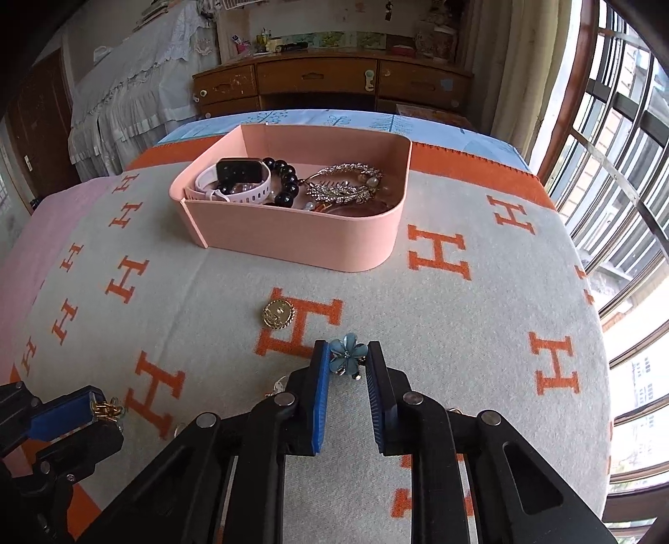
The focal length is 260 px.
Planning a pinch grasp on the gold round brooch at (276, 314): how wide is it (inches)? 0.8 in
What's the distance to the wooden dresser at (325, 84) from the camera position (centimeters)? 77.2 cm
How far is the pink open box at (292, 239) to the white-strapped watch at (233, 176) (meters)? 0.106 m
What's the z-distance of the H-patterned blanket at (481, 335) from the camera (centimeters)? 14.7 cm
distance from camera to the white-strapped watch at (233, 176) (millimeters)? 203 mm
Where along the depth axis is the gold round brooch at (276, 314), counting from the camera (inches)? 6.0 in
